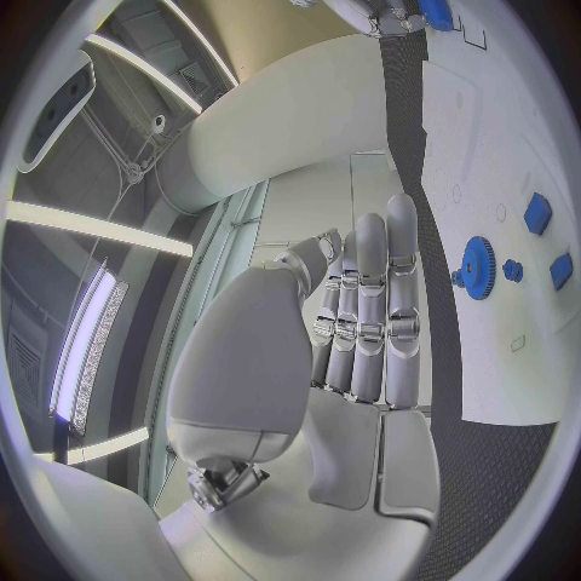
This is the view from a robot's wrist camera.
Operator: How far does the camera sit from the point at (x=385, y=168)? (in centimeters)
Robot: Approximately 126.3 centimeters.
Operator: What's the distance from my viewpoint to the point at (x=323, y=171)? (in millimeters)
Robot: It's about 1496 millimeters away.
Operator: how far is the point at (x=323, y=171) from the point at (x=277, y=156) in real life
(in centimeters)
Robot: approx 60.1 centimeters
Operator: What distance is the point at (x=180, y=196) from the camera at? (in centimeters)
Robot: 139.9 centimeters from the camera.
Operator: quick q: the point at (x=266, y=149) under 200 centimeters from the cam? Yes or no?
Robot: Yes
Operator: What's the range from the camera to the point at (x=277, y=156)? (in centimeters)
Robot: I'd estimate 110.5 centimeters.
